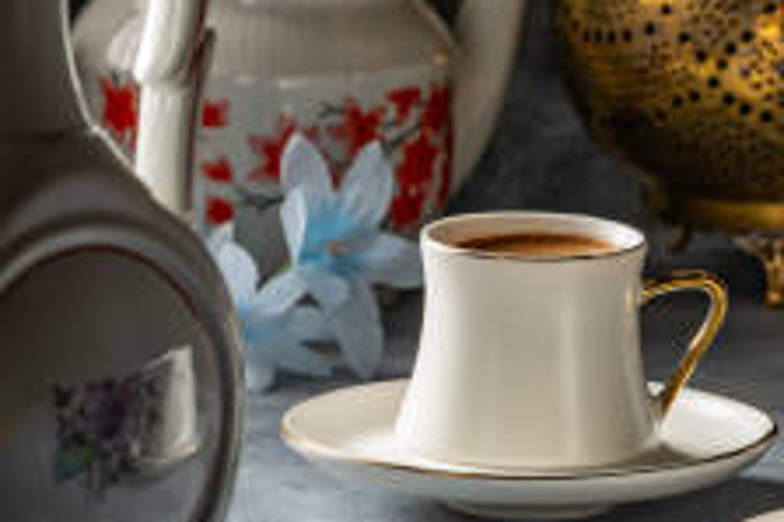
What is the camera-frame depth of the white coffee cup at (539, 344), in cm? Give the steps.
Edges: (420, 319), (725, 319)
Real span across the view ≈ 7.3 cm
Span in pixels = 725 - 420 = 305 px
Focal length ≈ 4620 px
Depth = focal length × real span / span in pixels = 4620 × 7.3 / 305 = 110.6 cm
